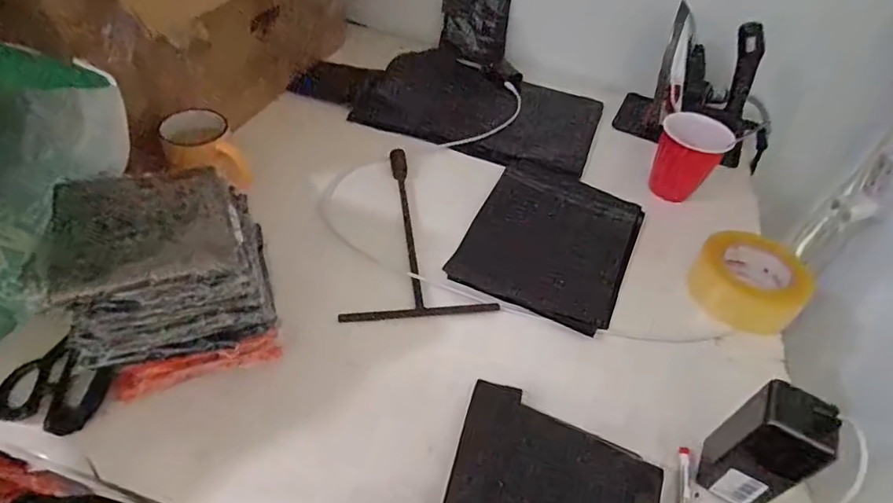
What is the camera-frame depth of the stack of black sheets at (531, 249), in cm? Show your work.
Opposite edges: (472, 218), (623, 278)
Real size across the line of sight ~ 21.6 cm
Size in pixels = sqrt((623 - 472)**2 + (278 - 218)**2) = 162 px
Focal length ~ 510 px
Distance from the camera = focal length * real size / size in pixels = 510 * 21.6 / 162 = 68.0 cm
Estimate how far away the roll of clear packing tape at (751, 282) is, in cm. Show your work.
Opposite edges: (697, 254), (801, 310)
Real size across the line of sight ~ 14.7 cm
Size in pixels = sqrt((801 - 697)**2 + (310 - 254)**2) = 118 px
Distance from the camera = focal length * real size / size in pixels = 510 * 14.7 / 118 = 63.5 cm
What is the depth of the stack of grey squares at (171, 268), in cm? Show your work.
Opposite edges: (43, 276), (262, 240)
Real size across the line of sight ~ 19.2 cm
Size in pixels = sqrt((262 - 43)**2 + (276 - 240)**2) = 222 px
Distance from the camera = focal length * real size / size in pixels = 510 * 19.2 / 222 = 44.1 cm
